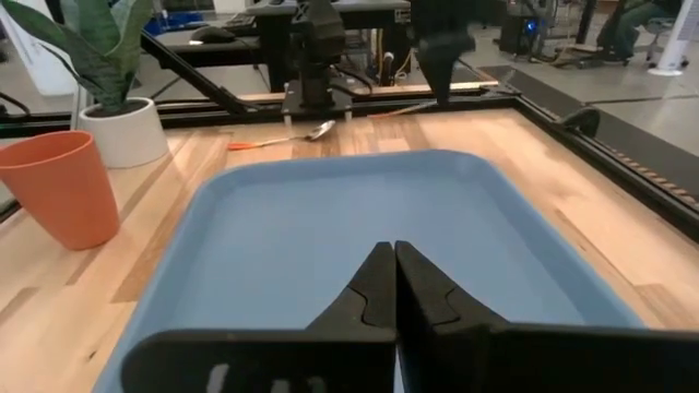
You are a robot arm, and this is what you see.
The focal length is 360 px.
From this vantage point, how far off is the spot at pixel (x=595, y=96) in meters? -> Looks like 3.258 m.
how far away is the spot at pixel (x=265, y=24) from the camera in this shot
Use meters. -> Approximately 0.959 m.
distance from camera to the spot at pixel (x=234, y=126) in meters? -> The camera is 0.637 m from the spot at pixel (x=234, y=126).
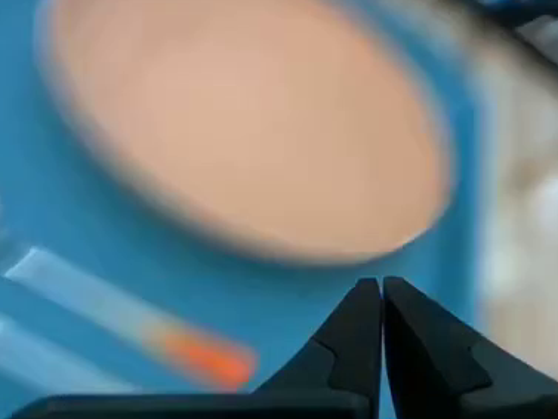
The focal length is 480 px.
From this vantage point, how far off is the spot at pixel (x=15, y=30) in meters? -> Looks like 0.259 m.
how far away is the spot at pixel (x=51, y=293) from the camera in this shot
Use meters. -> Approximately 0.193 m.
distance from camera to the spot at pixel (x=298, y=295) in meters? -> The camera is 0.238 m from the spot at pixel (x=298, y=295).
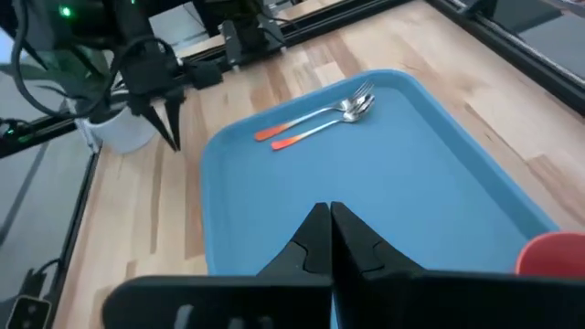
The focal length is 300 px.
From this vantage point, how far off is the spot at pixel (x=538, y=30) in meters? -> Looks like 1.710 m.
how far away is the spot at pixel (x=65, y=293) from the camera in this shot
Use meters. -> Approximately 0.410 m.
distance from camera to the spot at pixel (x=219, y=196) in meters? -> The camera is 0.436 m from the spot at pixel (x=219, y=196).
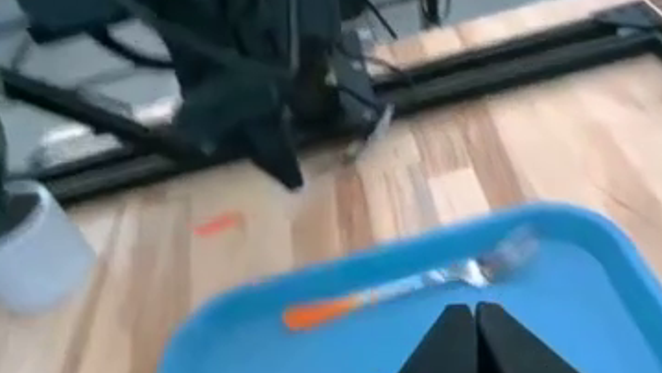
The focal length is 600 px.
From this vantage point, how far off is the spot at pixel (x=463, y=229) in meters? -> Looks like 0.463 m.
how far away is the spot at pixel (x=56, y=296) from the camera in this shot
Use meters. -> Approximately 0.569 m.
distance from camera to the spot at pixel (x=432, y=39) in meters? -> The camera is 0.739 m from the spot at pixel (x=432, y=39).
